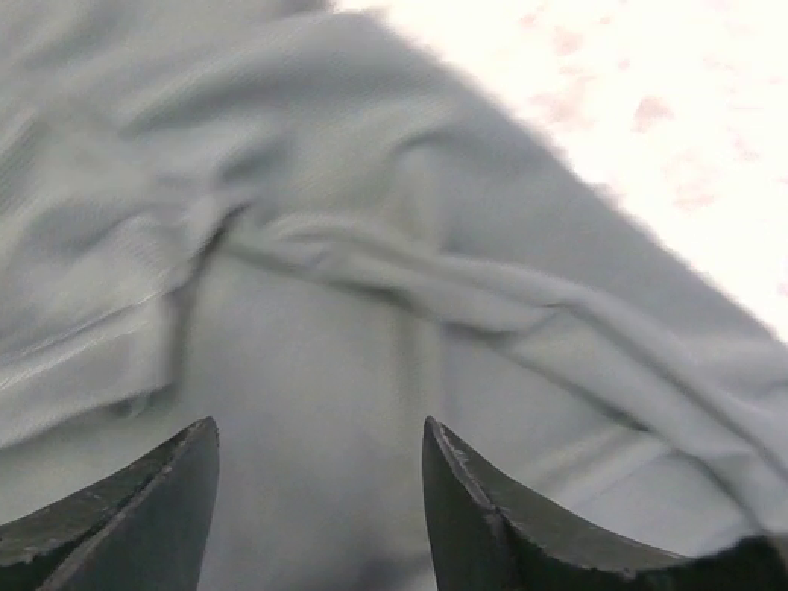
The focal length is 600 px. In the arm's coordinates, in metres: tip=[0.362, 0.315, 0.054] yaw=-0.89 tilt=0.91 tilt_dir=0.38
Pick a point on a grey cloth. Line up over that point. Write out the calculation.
Grey cloth: at (132, 219)
Where the gripper would land: (277, 418)
Error right in the picture ≈ -0.043 m
Error up in the picture ≈ 0.058 m
Picture right, in the arm's axes = (cos(yaw), sin(yaw)) = (cos(-0.89), sin(-0.89)) = (0.629, -0.777)
Picture up, in the arm's axes = (-sin(yaw), cos(yaw)) = (0.777, 0.629)
Move = error right × picture right + error up × picture up = -0.043 × (0.629, -0.777) + 0.058 × (0.777, 0.629) = (0.018, 0.070) m
New position = tip + move = (0.362, 0.315) + (0.018, 0.070) = (0.380, 0.385) m
Length of the move = √(0.018² + 0.070²) = 0.072 m
Lined up before moving (within 0.02 m)? 0.072 ≥ 0.02, so no
